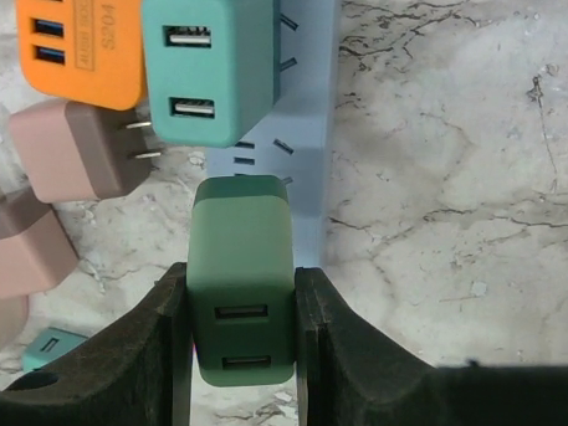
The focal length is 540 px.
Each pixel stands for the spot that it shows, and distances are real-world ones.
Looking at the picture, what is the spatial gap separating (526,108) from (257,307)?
0.126 metres

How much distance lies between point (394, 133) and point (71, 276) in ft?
0.592

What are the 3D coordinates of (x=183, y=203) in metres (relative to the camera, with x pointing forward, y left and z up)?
(0.242, 0.045, 0.004)

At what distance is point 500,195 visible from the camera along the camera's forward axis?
207mm

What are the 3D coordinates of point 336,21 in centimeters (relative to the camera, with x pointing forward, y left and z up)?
(16.8, -1.6, 6.0)

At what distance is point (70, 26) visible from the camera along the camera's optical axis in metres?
0.182

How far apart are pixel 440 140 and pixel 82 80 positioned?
0.436ft

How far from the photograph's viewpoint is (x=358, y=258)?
0.767 ft

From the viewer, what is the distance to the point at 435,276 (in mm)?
229

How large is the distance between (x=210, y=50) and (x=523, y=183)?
0.132 meters

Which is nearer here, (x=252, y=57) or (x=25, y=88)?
(x=252, y=57)

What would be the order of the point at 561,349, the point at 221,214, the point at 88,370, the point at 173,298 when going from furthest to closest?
the point at 561,349 → the point at 221,214 → the point at 173,298 → the point at 88,370

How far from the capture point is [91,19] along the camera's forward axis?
0.180m

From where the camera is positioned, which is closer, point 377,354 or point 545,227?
point 377,354

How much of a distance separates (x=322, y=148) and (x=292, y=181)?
0.056 feet

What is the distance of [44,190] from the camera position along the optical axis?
0.224m

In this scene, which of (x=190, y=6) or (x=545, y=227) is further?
(x=545, y=227)

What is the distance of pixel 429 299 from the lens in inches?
9.26

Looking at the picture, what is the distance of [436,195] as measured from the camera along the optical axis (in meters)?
0.213

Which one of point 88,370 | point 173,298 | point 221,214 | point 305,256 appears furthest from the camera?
point 305,256

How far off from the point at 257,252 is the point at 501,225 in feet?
0.403

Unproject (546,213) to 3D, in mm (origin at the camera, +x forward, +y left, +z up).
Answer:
(206, -100, 0)

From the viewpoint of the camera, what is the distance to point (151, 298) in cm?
11.6
